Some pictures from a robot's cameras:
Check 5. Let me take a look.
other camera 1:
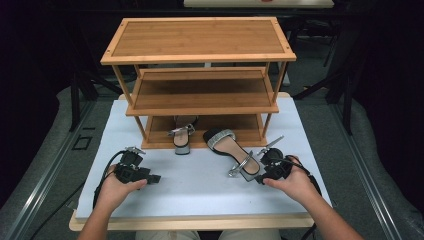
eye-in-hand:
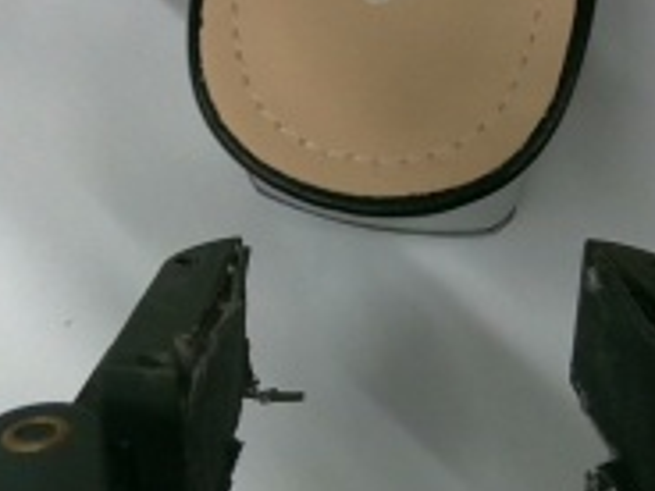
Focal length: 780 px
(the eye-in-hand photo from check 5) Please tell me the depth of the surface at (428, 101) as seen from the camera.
120 mm.
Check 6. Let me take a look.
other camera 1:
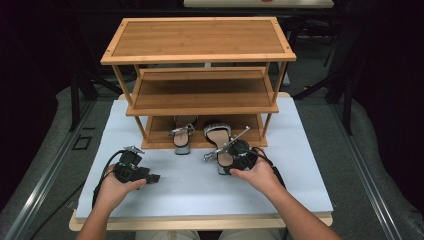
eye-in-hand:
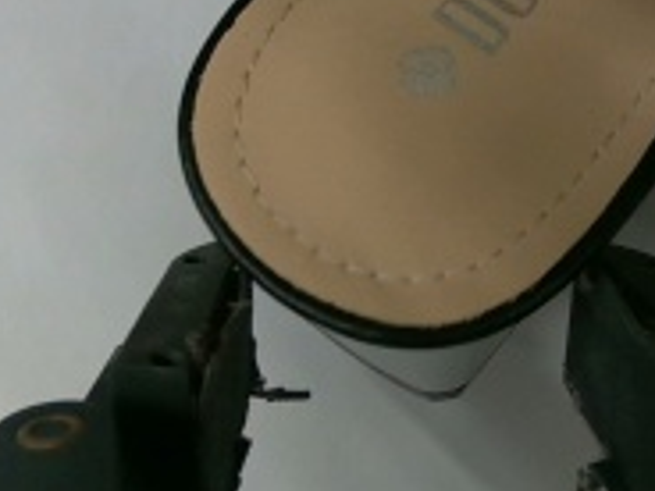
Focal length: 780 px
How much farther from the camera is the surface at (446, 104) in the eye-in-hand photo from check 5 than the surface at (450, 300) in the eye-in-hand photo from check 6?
43 mm.
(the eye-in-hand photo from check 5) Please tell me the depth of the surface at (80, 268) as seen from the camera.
156 mm.
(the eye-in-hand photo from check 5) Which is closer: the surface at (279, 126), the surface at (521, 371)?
The surface at (279, 126).
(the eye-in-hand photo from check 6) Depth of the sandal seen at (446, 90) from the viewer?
84 mm.
